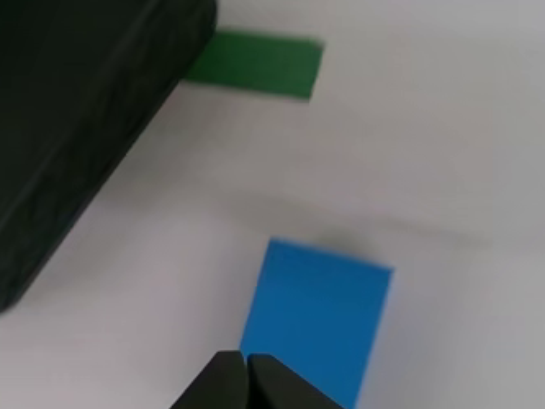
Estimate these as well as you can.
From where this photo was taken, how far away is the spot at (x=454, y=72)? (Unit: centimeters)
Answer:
25.4
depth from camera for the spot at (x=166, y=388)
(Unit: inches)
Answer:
9.6
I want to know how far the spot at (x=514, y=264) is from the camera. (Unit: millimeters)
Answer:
237
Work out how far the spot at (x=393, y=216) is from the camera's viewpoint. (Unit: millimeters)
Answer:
246
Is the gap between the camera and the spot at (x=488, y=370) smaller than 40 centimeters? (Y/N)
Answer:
Y.
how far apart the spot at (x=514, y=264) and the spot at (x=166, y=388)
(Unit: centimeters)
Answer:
13.7
